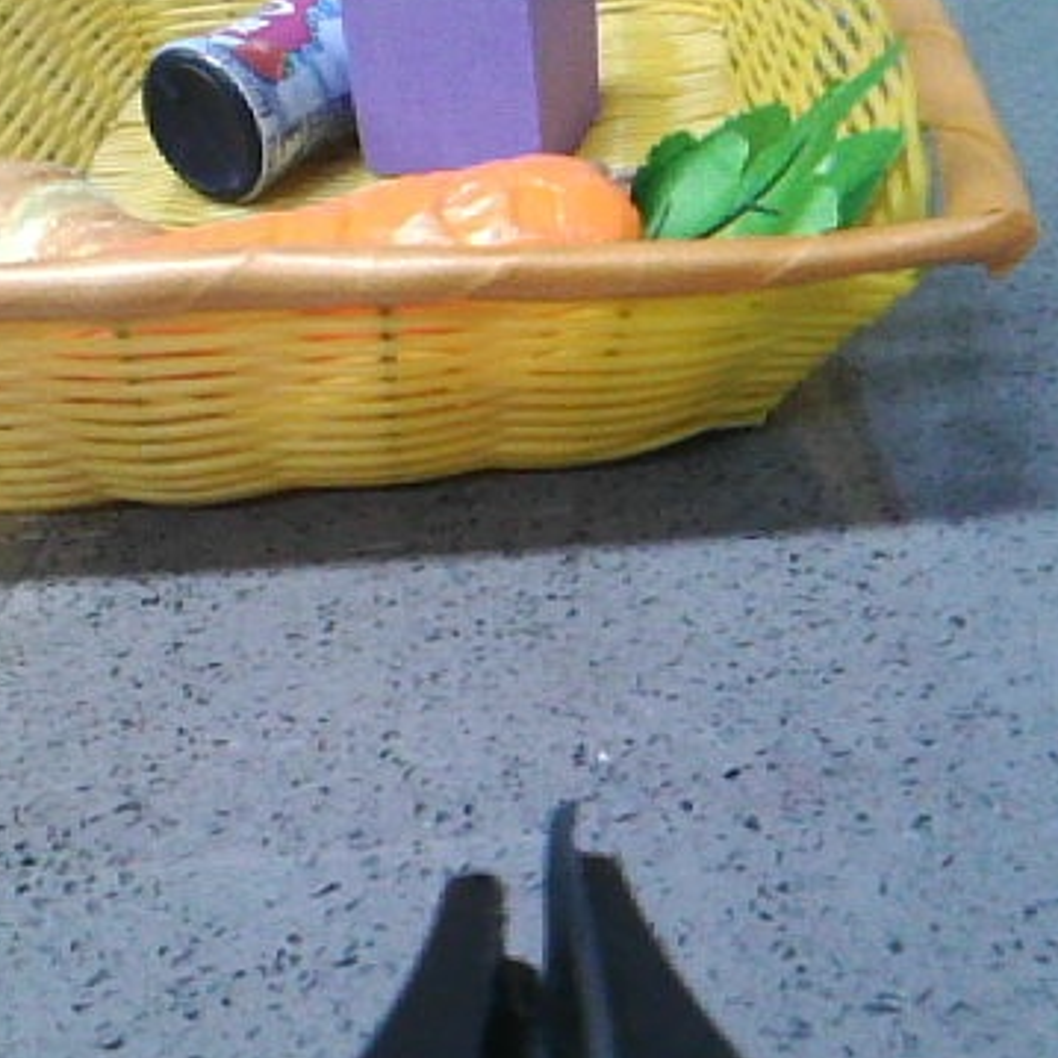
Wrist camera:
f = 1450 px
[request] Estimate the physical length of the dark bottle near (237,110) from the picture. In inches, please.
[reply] 2.6 inches
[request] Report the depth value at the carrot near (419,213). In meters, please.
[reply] 0.263 meters
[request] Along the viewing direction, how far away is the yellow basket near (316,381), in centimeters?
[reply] 26.1 centimeters
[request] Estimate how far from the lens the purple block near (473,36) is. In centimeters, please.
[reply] 41.4 centimeters
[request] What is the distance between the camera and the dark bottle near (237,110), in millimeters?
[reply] 426 millimeters
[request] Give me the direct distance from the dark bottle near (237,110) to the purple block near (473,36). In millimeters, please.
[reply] 72 millimeters
